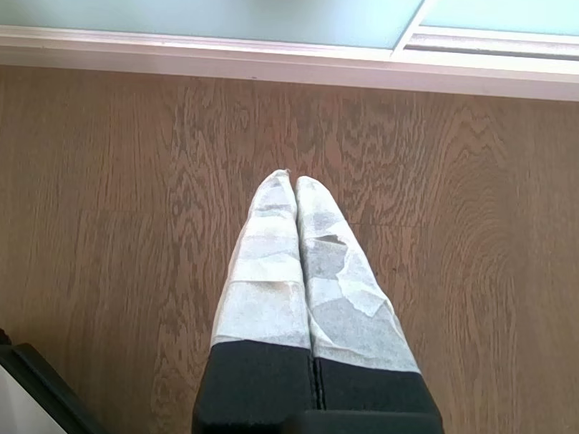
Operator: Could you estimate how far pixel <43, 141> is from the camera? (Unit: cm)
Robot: 69.8 cm
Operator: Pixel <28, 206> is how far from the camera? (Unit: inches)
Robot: 26.6 in
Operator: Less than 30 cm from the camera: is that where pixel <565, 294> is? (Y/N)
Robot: N
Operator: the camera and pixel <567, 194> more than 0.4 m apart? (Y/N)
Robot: Y
